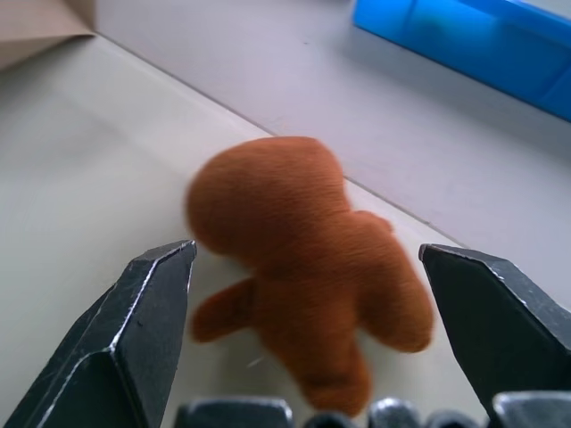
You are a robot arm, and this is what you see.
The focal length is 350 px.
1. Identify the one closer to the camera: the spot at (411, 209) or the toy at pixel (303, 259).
The toy at pixel (303, 259)
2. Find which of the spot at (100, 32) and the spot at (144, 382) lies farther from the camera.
The spot at (100, 32)
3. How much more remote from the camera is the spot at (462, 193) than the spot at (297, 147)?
66 mm
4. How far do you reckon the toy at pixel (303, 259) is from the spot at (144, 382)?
63 mm
